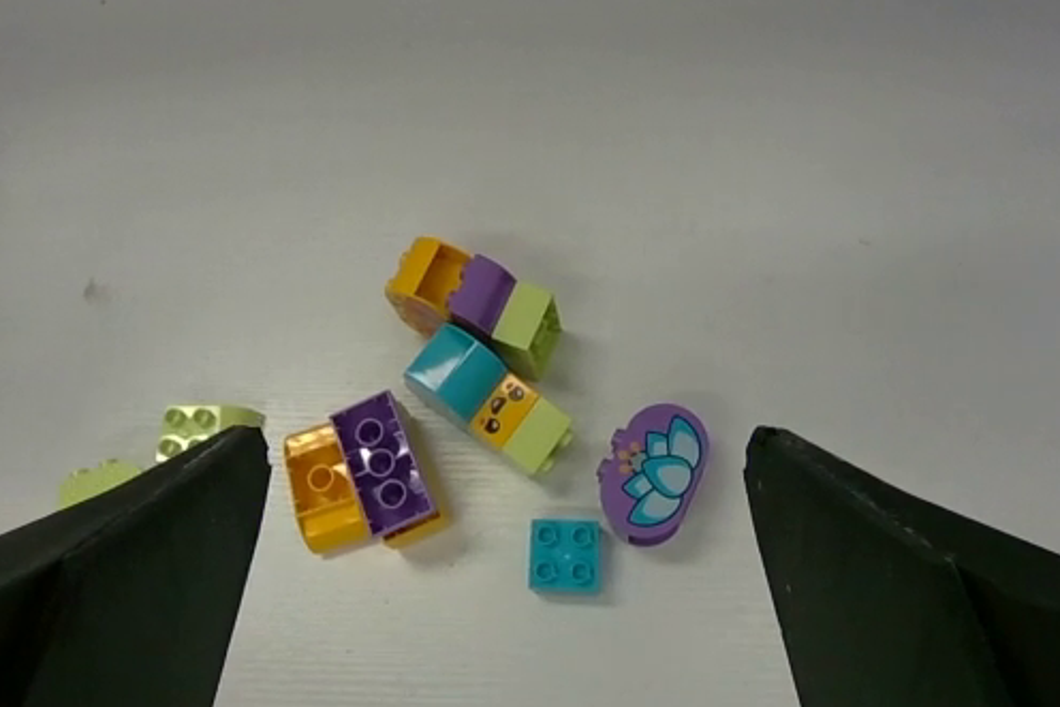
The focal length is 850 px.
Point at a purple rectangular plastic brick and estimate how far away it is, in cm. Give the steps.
Position in the image: (488, 287)
Opposite edges: (465, 328), (495, 262)
Size in the image = sqrt((495 - 465)^2 + (328 - 262)^2) = 72 px
Actual size ≈ 3.5 cm
Depth = focal length * actual size / size in the image = 850 * 3.5 / 72 = 41.3 cm
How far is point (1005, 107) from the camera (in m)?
0.45
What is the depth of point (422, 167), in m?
0.49
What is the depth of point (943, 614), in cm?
8.1
